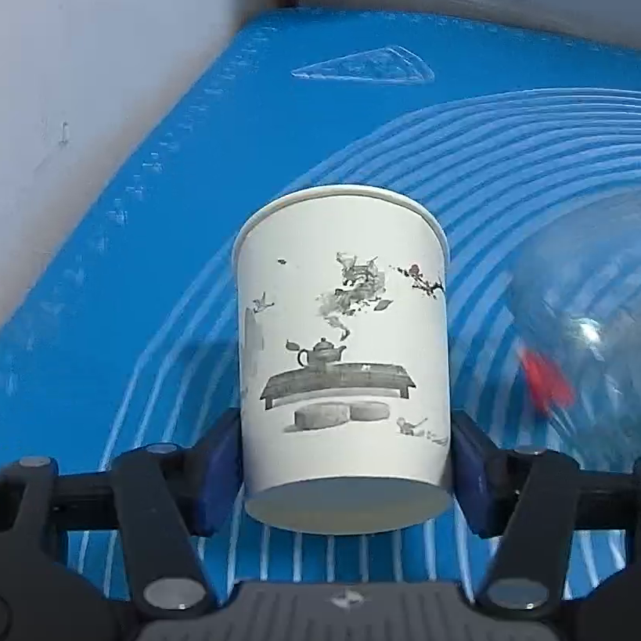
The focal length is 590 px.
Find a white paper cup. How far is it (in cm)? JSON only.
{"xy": [343, 353], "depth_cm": 12.6}
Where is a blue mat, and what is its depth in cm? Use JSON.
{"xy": [207, 181], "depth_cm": 27.6}
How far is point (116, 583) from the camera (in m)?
0.15
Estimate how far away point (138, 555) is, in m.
0.07
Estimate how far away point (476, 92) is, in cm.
33.0
